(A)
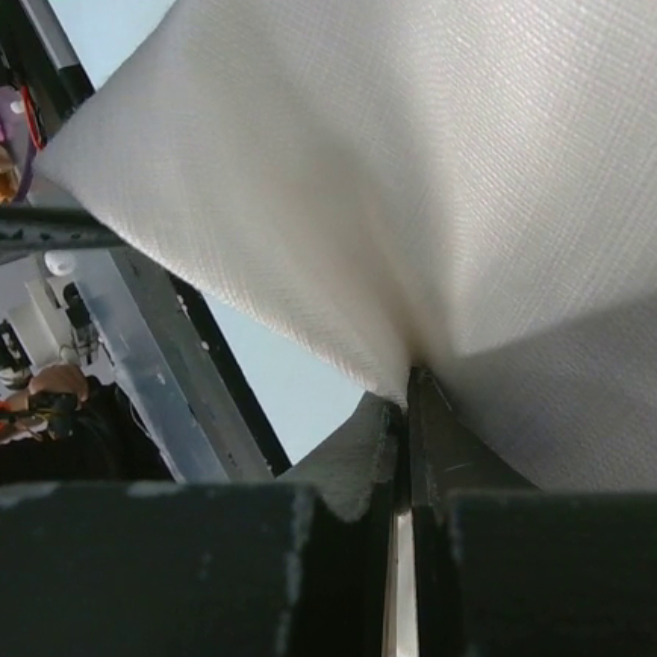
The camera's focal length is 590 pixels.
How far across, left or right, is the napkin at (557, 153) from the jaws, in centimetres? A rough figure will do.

right by 2

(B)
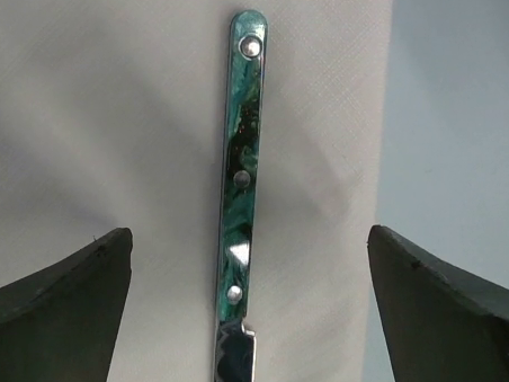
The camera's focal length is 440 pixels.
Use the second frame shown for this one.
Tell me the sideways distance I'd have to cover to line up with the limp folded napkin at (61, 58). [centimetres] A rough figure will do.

left by 6

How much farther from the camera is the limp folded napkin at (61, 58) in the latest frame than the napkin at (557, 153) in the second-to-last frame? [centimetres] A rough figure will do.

4

